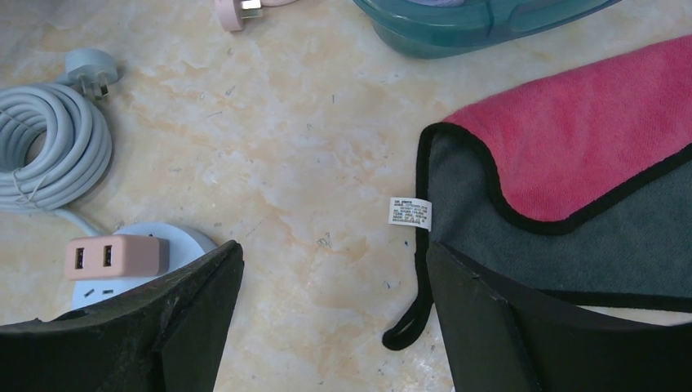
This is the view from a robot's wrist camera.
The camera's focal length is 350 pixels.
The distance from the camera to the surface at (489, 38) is 21.9 centimetres.
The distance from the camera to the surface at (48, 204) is 27.0 centimetres.
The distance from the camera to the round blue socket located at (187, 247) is 25.0 centimetres.
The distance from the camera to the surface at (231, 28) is 30.3 centimetres.
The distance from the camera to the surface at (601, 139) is 25.5 centimetres.
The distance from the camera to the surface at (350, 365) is 25.3 centimetres.
